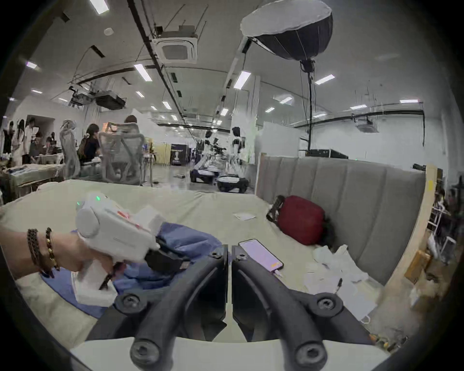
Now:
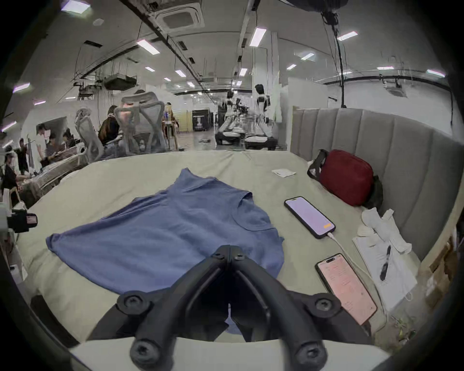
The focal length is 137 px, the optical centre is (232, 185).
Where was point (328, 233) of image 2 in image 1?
[276, 271]
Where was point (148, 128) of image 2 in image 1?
[126, 159]
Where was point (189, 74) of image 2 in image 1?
[174, 107]
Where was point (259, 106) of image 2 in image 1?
[233, 148]
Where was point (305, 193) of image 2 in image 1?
[259, 236]
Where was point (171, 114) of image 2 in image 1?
[151, 146]
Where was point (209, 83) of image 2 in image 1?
[191, 118]
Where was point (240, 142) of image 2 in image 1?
[213, 181]
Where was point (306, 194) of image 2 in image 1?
[260, 236]
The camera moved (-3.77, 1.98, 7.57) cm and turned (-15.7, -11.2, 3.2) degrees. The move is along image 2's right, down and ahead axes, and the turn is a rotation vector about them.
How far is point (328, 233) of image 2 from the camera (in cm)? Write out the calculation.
In image 1: (276, 271)
Lens distortion: too large to triangulate
Estimated depth: about 26.9 cm
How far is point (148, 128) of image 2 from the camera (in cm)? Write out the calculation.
In image 1: (126, 159)
Lens distortion: too large to triangulate
Estimated depth: about 117.9 cm
